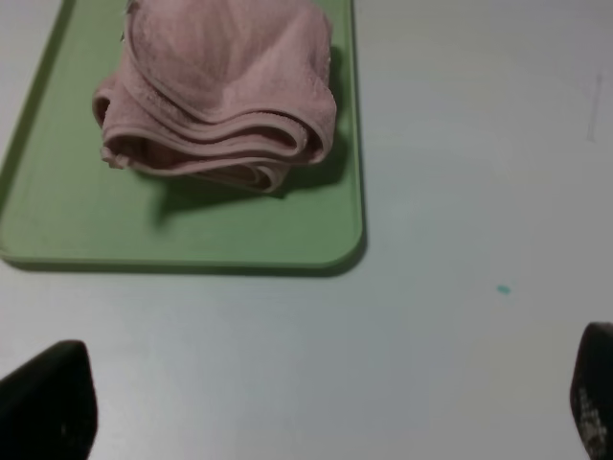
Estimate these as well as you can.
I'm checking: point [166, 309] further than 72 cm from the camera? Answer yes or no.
no
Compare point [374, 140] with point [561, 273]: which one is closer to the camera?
point [561, 273]
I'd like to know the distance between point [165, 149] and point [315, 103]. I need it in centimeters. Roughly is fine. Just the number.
11
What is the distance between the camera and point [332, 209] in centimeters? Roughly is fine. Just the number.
41
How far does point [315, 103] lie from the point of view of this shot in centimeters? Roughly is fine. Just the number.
40
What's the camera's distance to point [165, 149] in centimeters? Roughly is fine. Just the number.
39
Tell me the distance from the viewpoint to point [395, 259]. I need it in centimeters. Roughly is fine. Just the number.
39
